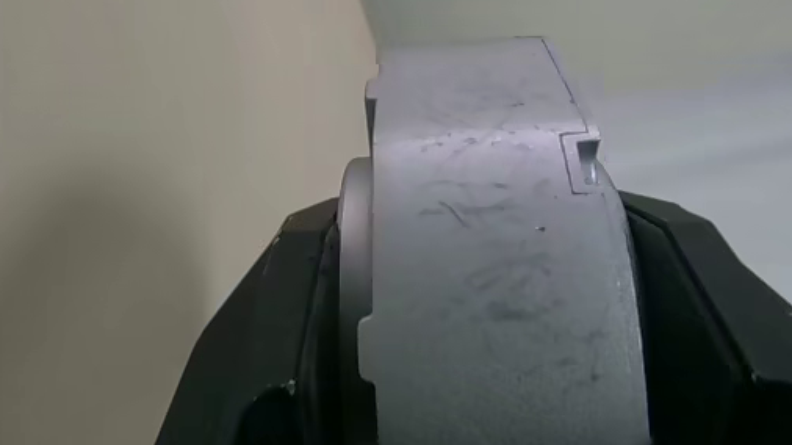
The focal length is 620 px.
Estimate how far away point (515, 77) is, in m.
0.09
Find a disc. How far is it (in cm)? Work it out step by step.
Position in the image: (484, 264)
Edges: (373, 286), (632, 261)
Span in the image = √((632 − 373)² + (286 − 261)²) = 260 px
Actual span ≈ 2.9 cm
Distance = focal length × actual span ÷ span in the image = 620 × 2.9 ÷ 260 = 6.9 cm
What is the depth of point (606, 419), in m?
0.06
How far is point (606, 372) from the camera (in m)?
0.06
